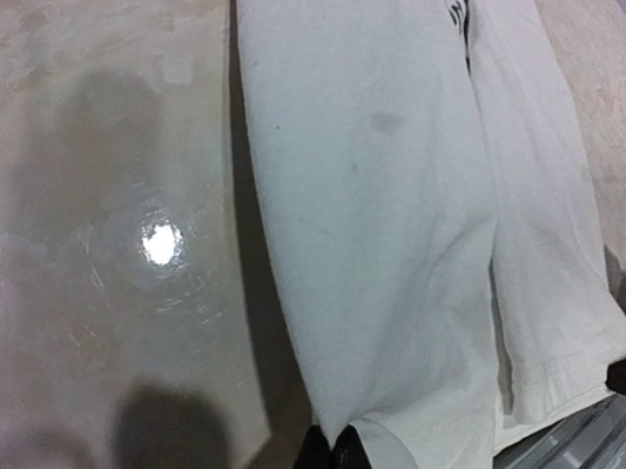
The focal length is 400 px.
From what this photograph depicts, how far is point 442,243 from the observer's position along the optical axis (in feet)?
0.538

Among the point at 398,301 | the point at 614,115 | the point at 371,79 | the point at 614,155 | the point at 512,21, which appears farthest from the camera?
the point at 614,115

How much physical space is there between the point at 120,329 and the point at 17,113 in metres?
0.091

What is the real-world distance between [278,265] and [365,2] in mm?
146

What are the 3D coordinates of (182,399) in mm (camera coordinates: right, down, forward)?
(-43, 53, 118)

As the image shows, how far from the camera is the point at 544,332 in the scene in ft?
0.569

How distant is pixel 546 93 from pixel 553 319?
6.26 inches

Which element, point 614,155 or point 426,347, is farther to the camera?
point 614,155

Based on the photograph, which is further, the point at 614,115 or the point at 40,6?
the point at 614,115

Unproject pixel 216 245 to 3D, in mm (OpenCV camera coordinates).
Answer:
(-33, 4, 136)

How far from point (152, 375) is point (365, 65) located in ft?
0.508

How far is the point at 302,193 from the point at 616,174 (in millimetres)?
280

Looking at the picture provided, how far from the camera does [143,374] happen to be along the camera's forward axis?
0.116 m

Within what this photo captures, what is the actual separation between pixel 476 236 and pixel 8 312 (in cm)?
18.9

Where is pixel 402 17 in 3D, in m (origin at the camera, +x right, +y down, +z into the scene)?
(0.047, -0.117, 0.190)

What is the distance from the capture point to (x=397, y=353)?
5.50 inches

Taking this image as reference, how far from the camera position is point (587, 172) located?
23.6 centimetres

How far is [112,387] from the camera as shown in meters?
0.111

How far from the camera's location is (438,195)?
0.168 m

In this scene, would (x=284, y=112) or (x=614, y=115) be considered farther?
(x=614, y=115)

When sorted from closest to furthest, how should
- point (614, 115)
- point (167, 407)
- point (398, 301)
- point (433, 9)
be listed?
1. point (167, 407)
2. point (398, 301)
3. point (433, 9)
4. point (614, 115)

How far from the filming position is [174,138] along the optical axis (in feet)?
0.457

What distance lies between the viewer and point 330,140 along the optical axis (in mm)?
155
